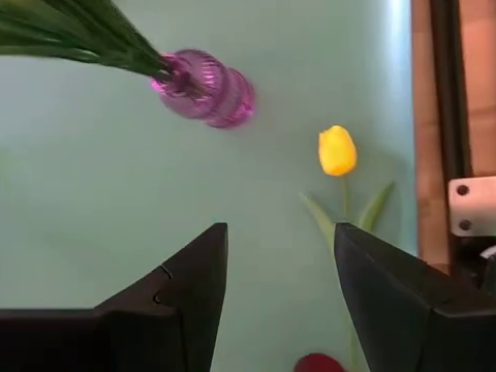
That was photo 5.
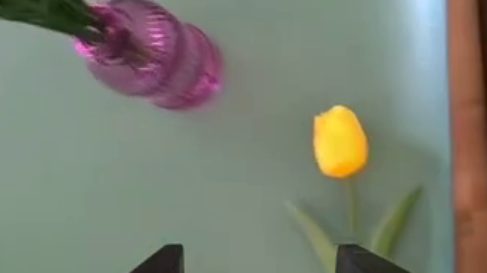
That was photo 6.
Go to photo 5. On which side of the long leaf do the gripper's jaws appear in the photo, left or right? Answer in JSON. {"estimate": "left"}
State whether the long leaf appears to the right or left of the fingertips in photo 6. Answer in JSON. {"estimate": "right"}
